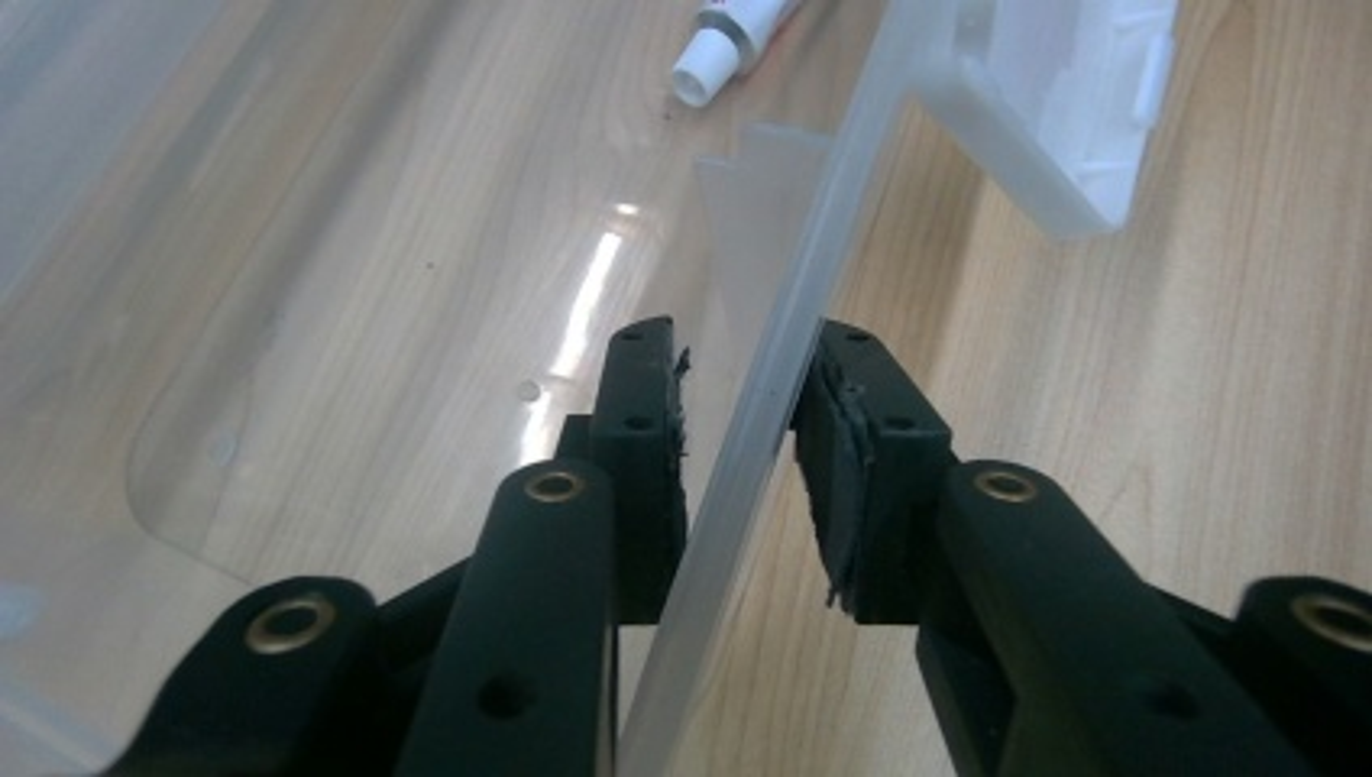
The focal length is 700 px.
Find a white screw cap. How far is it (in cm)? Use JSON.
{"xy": [707, 66], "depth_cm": 18.9}
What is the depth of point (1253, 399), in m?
0.159
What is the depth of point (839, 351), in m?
0.096
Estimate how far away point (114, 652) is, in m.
0.178
